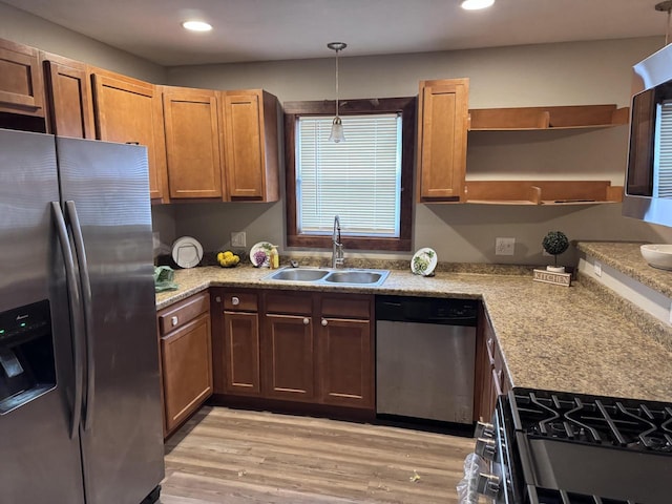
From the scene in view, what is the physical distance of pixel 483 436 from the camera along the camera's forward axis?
128 centimetres

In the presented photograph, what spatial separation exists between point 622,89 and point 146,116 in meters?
2.94

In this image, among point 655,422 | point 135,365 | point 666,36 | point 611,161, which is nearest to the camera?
point 655,422

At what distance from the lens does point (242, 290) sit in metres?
2.93

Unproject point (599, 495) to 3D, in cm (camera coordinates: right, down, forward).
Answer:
(49, 45, 84)

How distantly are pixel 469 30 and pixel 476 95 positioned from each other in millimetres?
496

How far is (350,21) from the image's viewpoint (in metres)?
2.39

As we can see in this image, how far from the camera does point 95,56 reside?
272cm

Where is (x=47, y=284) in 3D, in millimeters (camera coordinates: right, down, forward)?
(-971, 108, 1526)

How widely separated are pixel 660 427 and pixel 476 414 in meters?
1.69

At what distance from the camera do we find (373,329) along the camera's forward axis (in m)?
2.79

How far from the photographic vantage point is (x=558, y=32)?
258 cm

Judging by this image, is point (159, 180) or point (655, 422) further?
point (159, 180)

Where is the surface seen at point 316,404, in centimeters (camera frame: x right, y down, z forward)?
(-13, 100, 297)

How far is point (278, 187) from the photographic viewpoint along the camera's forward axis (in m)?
3.36

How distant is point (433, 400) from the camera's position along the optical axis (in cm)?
275

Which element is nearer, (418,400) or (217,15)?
(217,15)

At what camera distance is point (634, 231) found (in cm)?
286

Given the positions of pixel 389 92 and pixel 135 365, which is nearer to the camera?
pixel 135 365

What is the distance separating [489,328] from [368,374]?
0.87 meters

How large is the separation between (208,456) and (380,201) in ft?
6.51

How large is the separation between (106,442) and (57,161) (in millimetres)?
1127

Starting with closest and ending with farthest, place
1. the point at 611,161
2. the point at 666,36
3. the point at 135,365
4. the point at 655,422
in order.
the point at 655,422 < the point at 135,365 < the point at 666,36 < the point at 611,161
